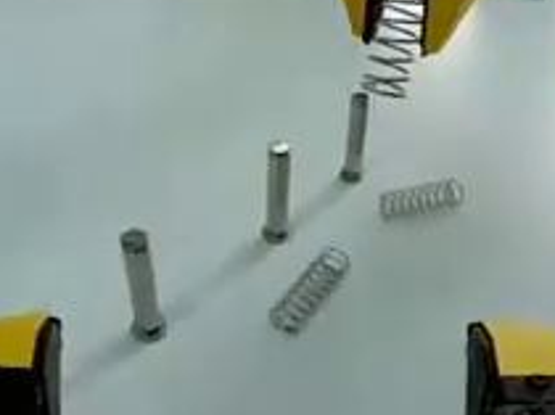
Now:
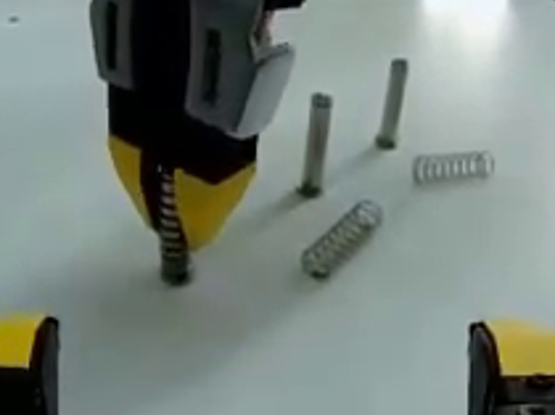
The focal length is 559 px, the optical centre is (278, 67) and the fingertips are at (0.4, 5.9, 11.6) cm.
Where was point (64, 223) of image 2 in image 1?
[44, 270]
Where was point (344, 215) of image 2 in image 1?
[311, 265]
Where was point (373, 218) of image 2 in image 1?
[340, 264]
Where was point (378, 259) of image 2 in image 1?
[349, 299]
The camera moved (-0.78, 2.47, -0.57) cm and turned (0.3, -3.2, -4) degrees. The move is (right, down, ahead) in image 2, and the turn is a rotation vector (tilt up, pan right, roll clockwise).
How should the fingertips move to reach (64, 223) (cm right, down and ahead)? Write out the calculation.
Same point in image 1: (44, 270)
Lens distortion: too large to triangulate
Depth by eye ≈ 26.6 cm
Right of the camera ≈ -11.0 cm
Down from the camera ≈ 8.1 cm
From the fingertips = (right, down, depth) − fingertips = (-11.0, 8.1, 26.6) − (0.4, 5.9, 11.6) = (-11.4, 2.2, 15.0) cm
Between the fingers? no
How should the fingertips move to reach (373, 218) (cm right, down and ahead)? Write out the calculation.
Same point in image 1: (340, 264)
Lens distortion: too large to triangulate
Depth by eye ≈ 27.8 cm
Right of the camera ≈ 4.9 cm
Down from the camera ≈ 7.8 cm
From the fingertips = (right, down, depth) − fingertips = (4.9, 7.8, 27.8) − (0.4, 5.9, 11.6) = (4.5, 1.9, 16.2) cm
Between the fingers? no
